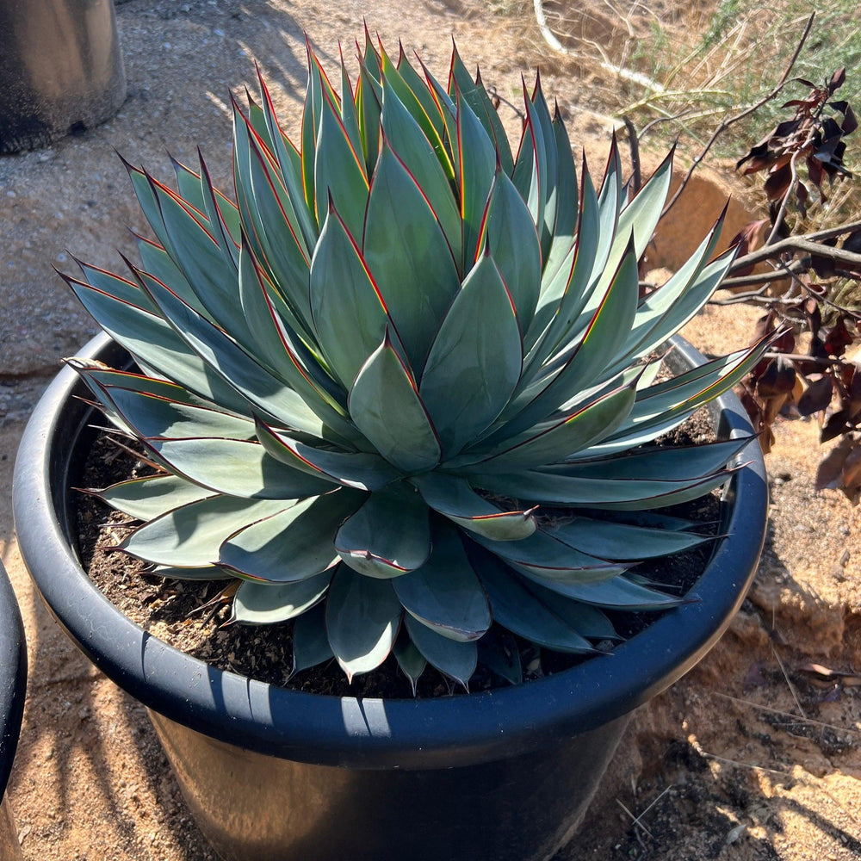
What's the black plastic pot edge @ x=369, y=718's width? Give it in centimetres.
42.1 cm
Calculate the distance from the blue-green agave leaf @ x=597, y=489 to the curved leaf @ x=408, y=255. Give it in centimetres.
20.0 cm
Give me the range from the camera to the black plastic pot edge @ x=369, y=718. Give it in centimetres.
77.8 cm
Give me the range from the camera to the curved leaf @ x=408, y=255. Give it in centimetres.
79.6 cm
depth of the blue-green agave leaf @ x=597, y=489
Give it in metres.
0.844 m
